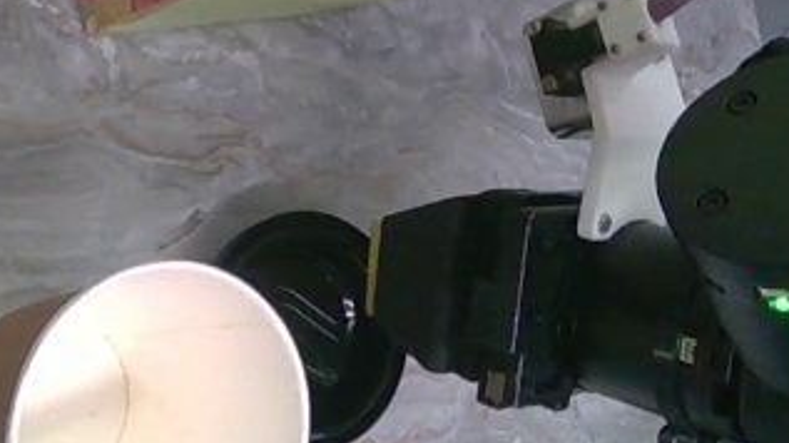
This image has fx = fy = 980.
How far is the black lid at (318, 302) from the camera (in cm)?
38.1
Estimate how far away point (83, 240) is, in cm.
34.0
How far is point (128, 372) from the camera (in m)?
0.339
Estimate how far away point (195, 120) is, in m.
0.372
